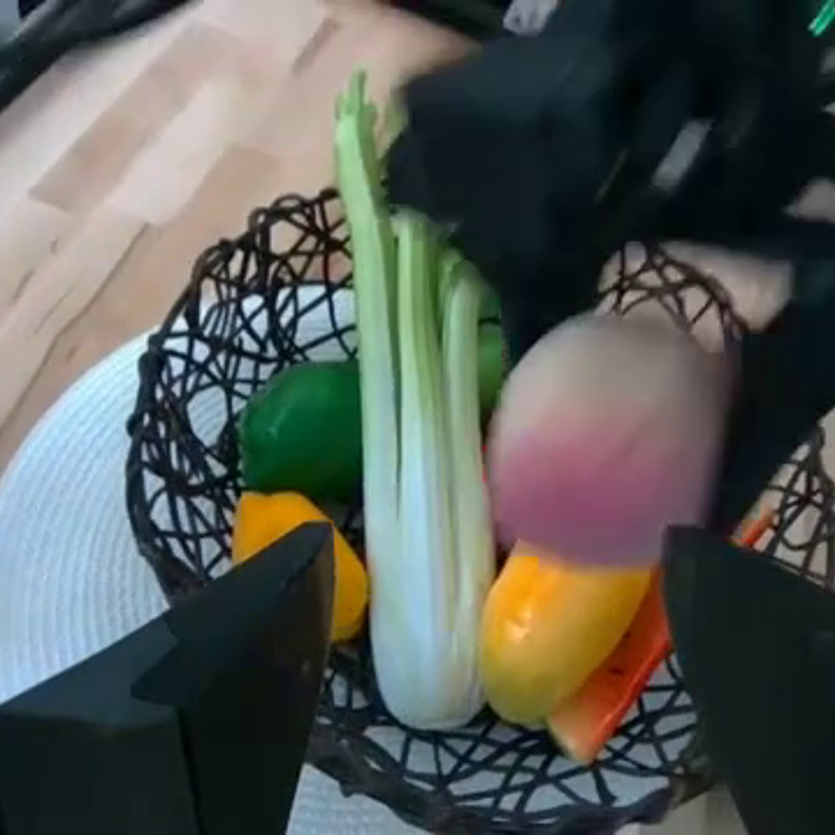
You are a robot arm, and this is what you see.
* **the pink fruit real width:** 0.051 m
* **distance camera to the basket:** 0.328 m
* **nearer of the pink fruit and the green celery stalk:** the pink fruit
